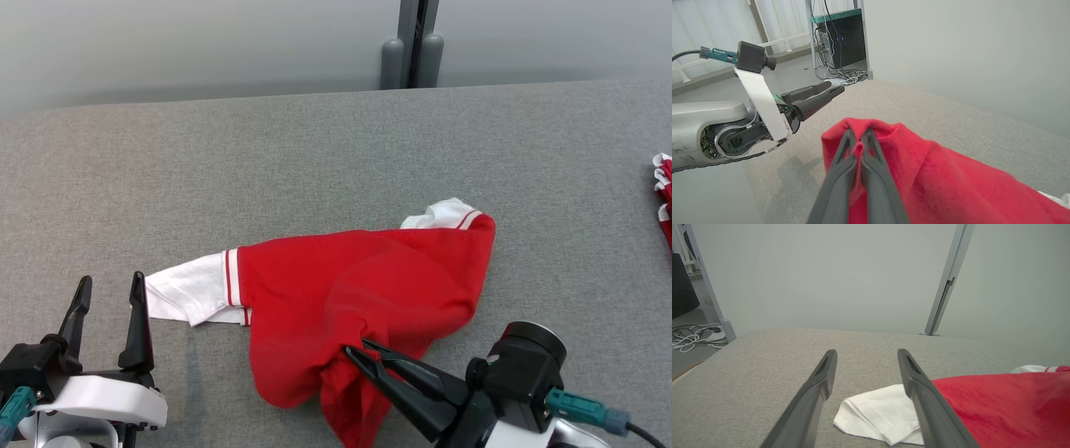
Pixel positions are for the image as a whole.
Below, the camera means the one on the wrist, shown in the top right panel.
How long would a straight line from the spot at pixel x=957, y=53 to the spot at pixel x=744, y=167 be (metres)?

0.780 m

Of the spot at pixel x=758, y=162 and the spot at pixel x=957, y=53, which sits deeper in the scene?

the spot at pixel x=957, y=53

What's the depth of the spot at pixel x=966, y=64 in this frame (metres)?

0.733 m

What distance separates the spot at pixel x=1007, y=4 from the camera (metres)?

0.581 m

